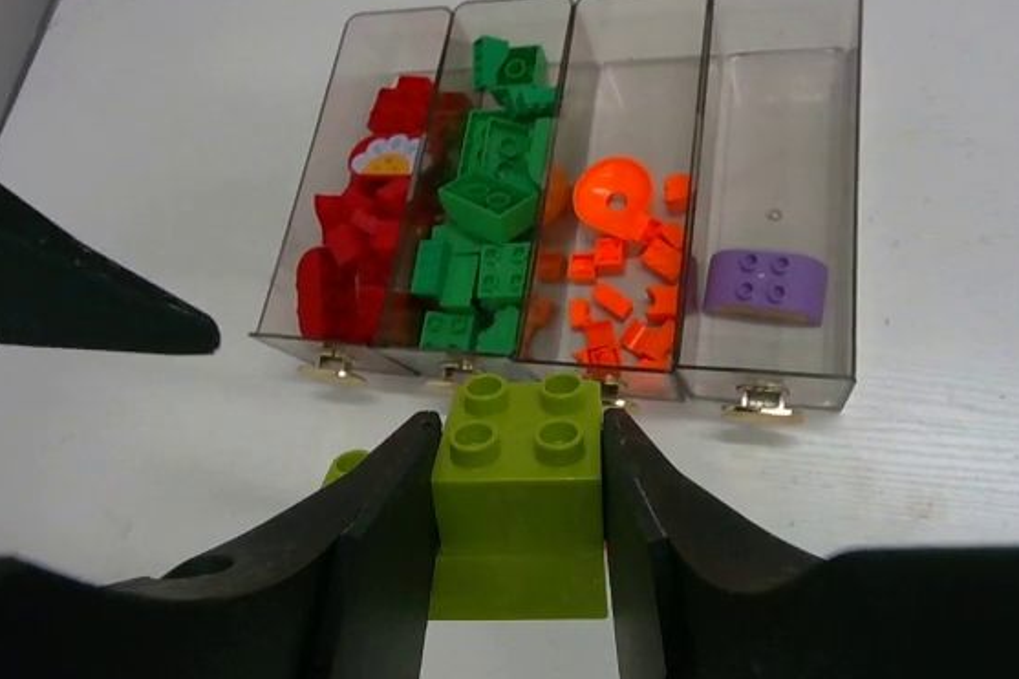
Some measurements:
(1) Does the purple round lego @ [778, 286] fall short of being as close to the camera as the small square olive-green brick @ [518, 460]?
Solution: Yes.
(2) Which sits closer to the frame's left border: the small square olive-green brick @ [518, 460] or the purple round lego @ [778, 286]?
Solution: The small square olive-green brick.
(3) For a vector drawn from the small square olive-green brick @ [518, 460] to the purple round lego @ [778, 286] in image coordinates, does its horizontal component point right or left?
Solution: Right.
